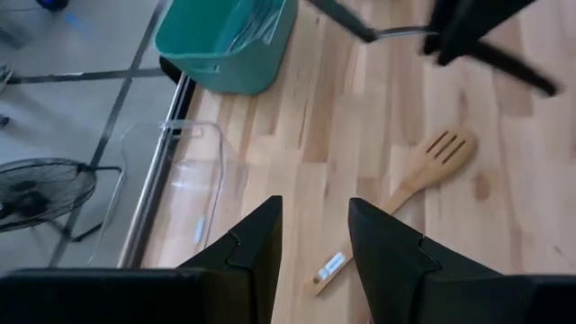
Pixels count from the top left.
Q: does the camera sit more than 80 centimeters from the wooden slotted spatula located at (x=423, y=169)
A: no
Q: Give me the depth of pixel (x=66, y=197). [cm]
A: It's about 140.3 centimeters away.
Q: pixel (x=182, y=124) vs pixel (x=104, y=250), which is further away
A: Pixel (x=104, y=250) is further away.
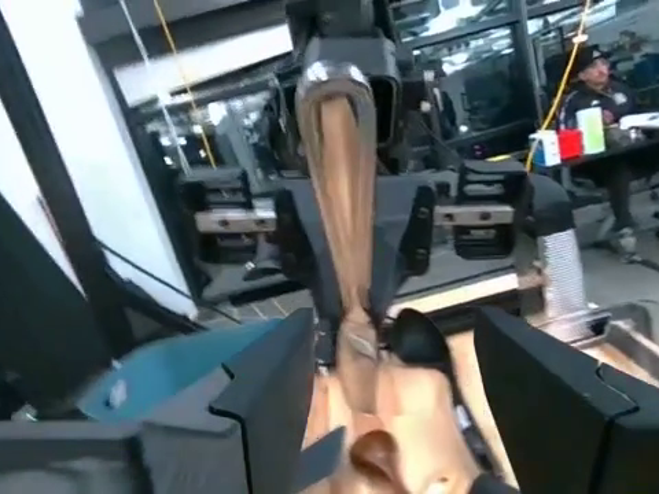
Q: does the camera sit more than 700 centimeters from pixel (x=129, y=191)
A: no
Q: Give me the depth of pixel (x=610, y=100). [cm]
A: It's about 270.6 centimeters away.
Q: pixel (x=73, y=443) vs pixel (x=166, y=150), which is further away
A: Pixel (x=166, y=150) is further away.
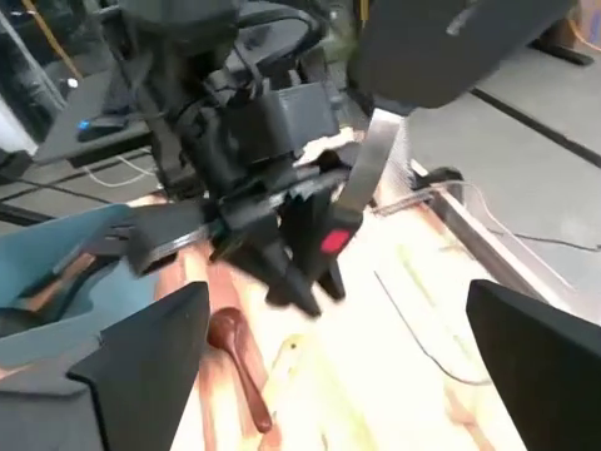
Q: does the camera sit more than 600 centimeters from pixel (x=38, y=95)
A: no
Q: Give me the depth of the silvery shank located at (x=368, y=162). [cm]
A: It's about 22.3 centimeters away.
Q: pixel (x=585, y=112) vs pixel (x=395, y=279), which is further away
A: Pixel (x=585, y=112) is further away.
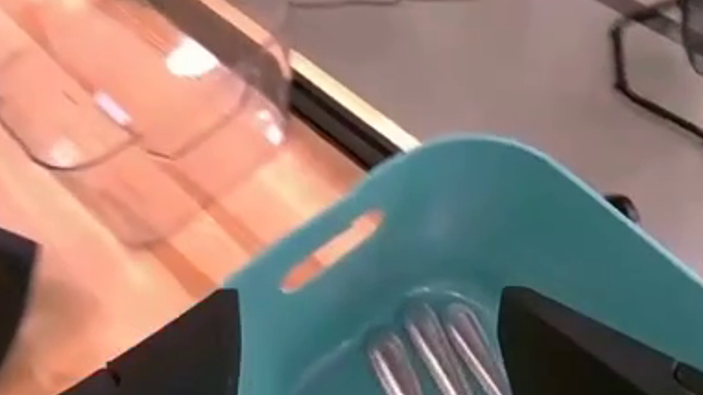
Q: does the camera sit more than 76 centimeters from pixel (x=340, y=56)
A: yes
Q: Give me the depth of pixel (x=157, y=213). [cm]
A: It's about 39.6 centimeters away.
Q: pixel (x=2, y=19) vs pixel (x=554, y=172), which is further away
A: Pixel (x=2, y=19) is further away.
